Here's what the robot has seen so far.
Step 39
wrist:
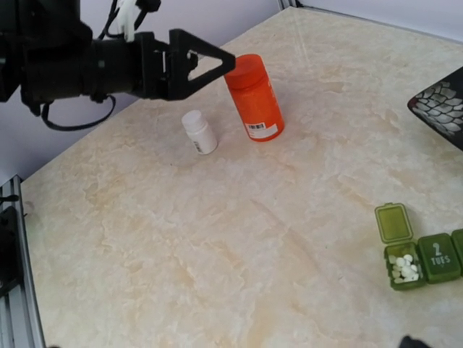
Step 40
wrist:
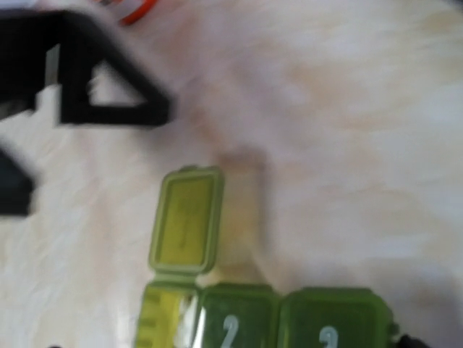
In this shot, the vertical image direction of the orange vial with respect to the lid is up.
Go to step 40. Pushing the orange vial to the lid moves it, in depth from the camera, closer
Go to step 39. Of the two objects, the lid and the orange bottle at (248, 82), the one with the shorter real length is the lid.
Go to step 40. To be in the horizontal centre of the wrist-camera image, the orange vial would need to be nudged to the right.
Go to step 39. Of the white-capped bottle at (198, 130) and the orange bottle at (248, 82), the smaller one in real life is the white-capped bottle.
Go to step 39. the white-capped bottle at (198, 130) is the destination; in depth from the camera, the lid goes farther
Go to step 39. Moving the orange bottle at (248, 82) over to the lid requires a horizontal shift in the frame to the right.
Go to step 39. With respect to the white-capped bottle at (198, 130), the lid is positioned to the right in the frame.
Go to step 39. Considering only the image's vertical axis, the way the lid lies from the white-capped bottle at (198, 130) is down.
